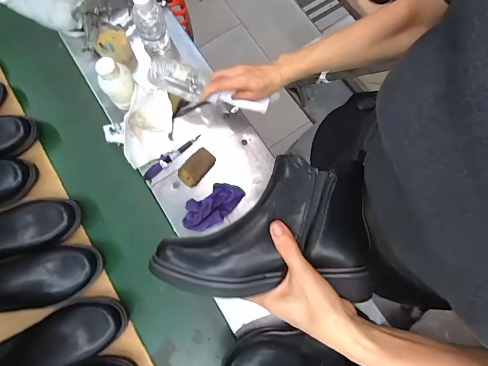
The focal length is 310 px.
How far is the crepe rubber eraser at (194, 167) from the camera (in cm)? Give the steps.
Opposite edges: (210, 152), (183, 182)
Real size parallel to the image plane ≈ 7.7 cm
Apparent size = √((210 − 183)² + (182 − 152)²) = 40 px
Distance from the camera = focal length × real size / apparent size = 310 × 7.7 / 40 = 59.7 cm
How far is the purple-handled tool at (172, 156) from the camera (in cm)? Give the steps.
Opposite edges: (146, 181), (200, 134)
Real size parallel to the image plane ≈ 13.7 cm
Apparent size = √((200 − 146)² + (181 − 134)²) = 72 px
Distance from the camera = focal length × real size / apparent size = 310 × 13.7 / 72 = 59.0 cm
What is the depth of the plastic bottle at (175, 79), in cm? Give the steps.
Opposite edges: (149, 67), (203, 90)
Real size parallel to the image plane ≈ 10.4 cm
Apparent size = √((203 − 149)² + (90 − 67)²) = 59 px
Distance from the camera = focal length × real size / apparent size = 310 × 10.4 / 59 = 54.6 cm
